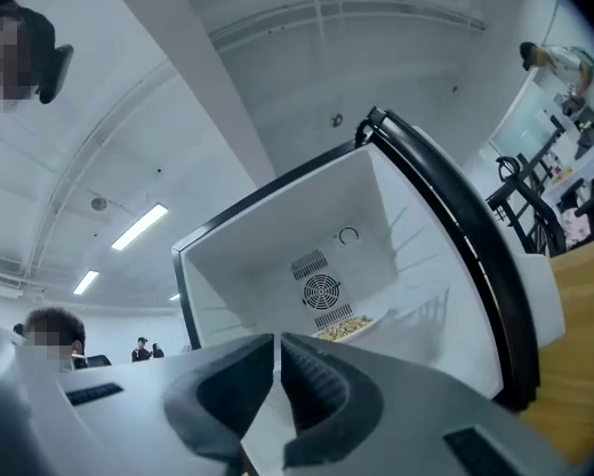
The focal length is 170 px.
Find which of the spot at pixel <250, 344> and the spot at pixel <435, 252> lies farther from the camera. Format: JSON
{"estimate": "spot at pixel <435, 252>"}
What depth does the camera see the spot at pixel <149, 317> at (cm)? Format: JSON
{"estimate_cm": 403}
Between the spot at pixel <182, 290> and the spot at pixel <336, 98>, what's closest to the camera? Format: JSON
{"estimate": "spot at pixel <182, 290>"}
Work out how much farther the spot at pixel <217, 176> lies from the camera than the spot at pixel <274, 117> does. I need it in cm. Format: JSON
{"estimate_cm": 52}
